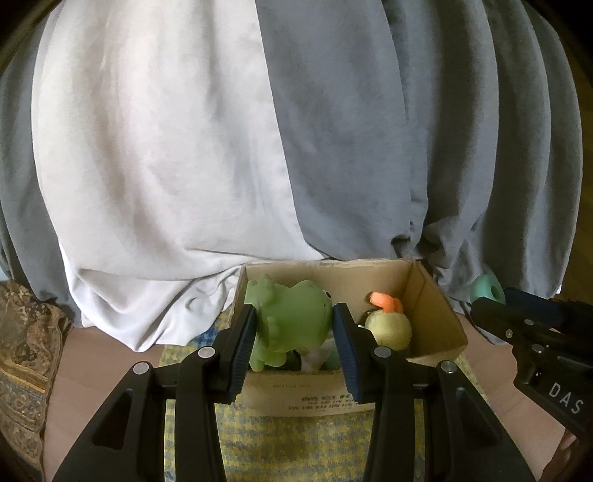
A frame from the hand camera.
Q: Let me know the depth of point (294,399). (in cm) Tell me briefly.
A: It's about 19.3 cm away.
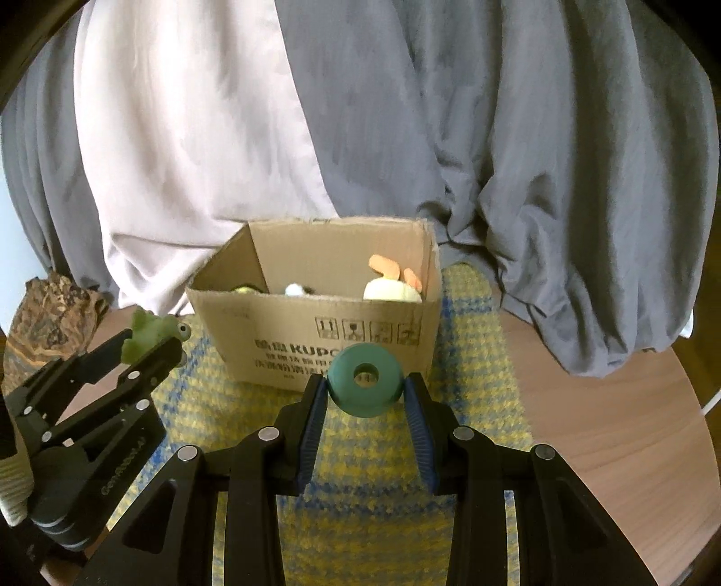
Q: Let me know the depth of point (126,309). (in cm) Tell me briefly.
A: It's about 47.7 cm away.
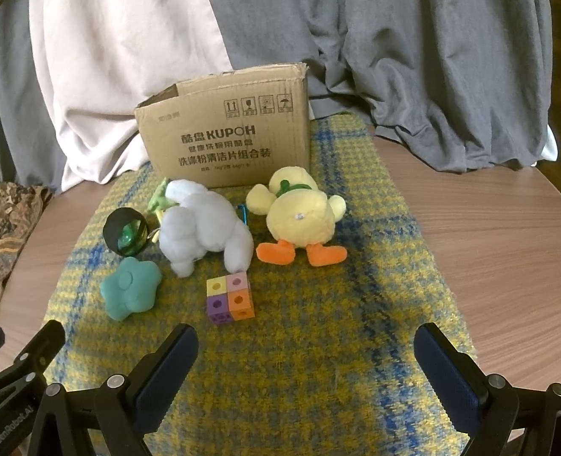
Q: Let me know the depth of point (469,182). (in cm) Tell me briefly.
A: It's about 34.4 cm away.
